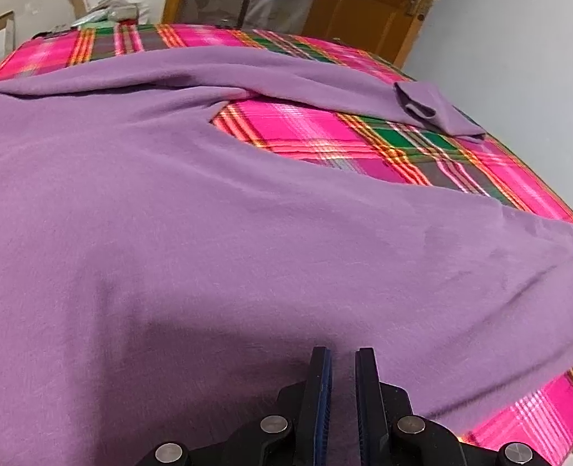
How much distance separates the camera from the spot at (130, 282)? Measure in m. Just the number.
0.133
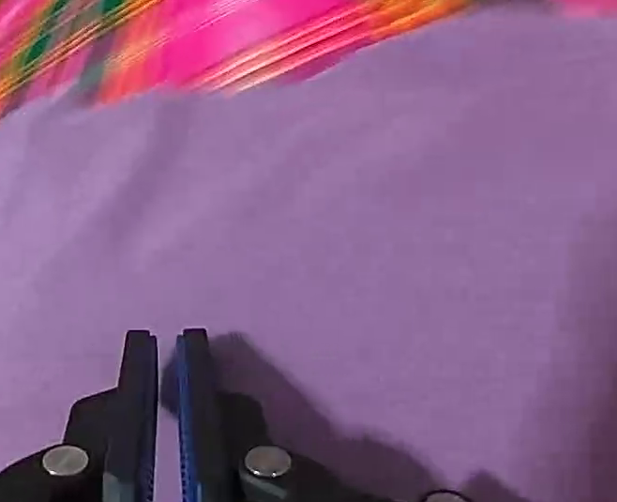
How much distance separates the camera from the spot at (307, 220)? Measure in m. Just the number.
0.144
